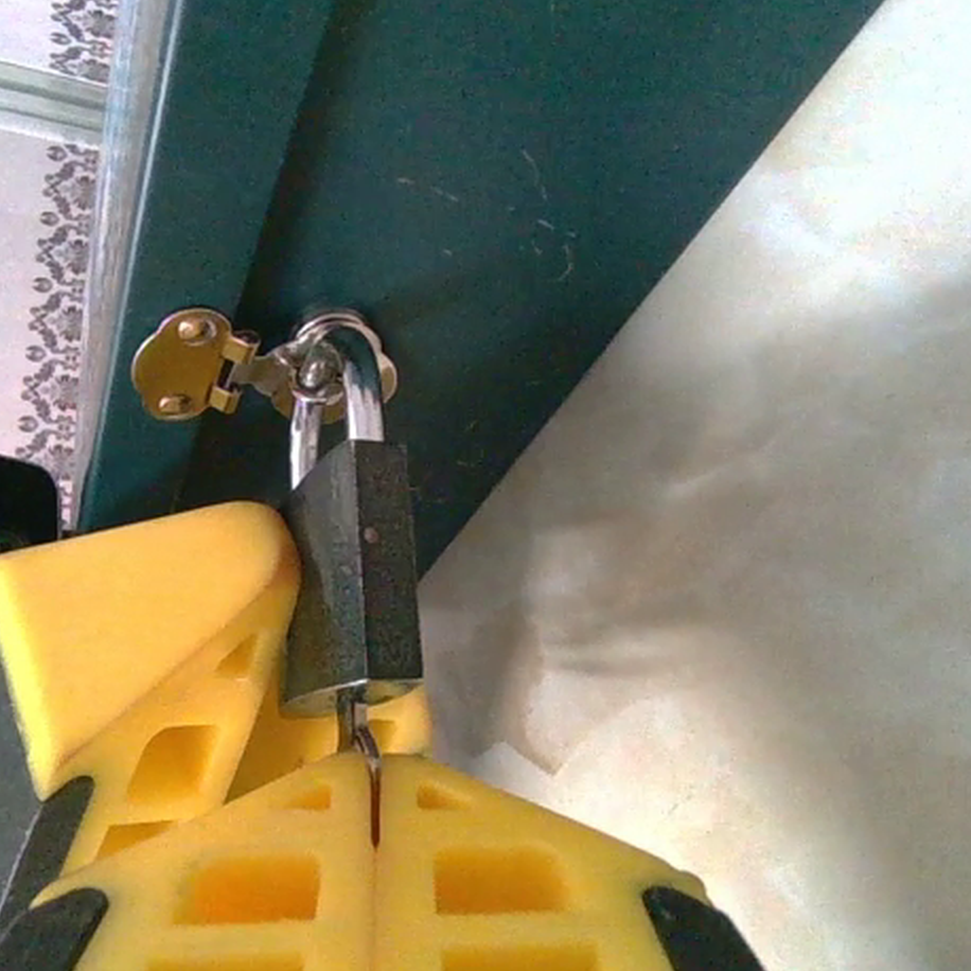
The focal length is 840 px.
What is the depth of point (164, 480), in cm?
13.5
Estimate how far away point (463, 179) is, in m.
0.102
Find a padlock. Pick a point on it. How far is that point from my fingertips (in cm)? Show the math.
Where the fingertips would meet: at (370, 799), depth ≈ 9.3 cm
Padlock: at (352, 654), depth ≈ 9.1 cm
Forward = object depth − fingertip depth = 9.1 − 9.3 = -0.2 cm
Right of the fingertips ≈ -0.2 cm
Down from the fingertips ≈ -1.7 cm
Total distance = √(forward² + right² + down²) = √((-0.2)² + (-0.2)² + (-1.7)²) = 1.7 cm
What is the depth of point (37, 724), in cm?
9.0
